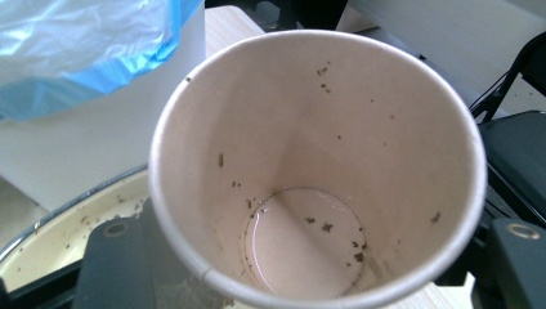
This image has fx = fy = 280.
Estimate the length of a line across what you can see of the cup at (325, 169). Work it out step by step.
Real size ≈ 8.0 cm
Edges: (150, 169), (484, 169)
Size in pixels = 484 − 150 = 334 px
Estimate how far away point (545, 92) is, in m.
0.663
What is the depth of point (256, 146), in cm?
13.4
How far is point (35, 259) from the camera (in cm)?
15.8
